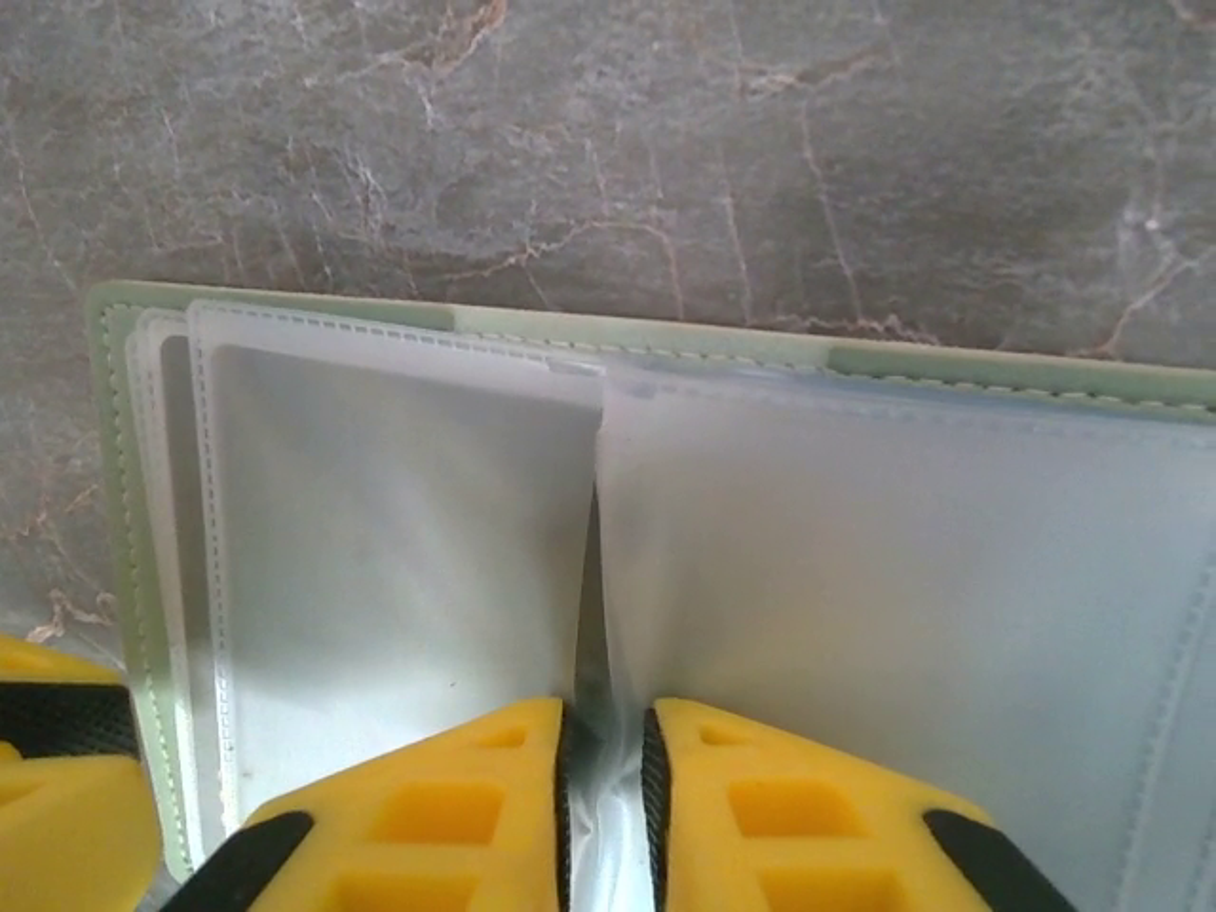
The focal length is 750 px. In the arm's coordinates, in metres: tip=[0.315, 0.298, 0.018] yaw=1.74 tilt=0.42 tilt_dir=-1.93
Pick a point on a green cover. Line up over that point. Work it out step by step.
Green cover: at (1171, 394)
Spot straight below the gripper: (623, 721)
Offset right in the image ≈ 0.053 m
Offset up in the image ≈ 0.046 m
Image right, in the arm's axes = (cos(yaw), sin(yaw)) = (cos(1.74), sin(1.74)) = (-0.168, 0.986)
Image up, in the arm's axes = (-sin(yaw), cos(yaw)) = (-0.986, -0.168)
Move = offset right × image right + offset up × image up = 0.053 × (-0.168, 0.986) + 0.046 × (-0.986, -0.168) = (-0.054, 0.045) m
Target = tip + move = (0.315, 0.298) + (-0.054, 0.045) = (0.261, 0.343) m
Length of the move = √((-0.054)² + 0.045²) = 0.070 m
Already lined up (within 0.02 m)? 0.070 ≥ 0.02, so no
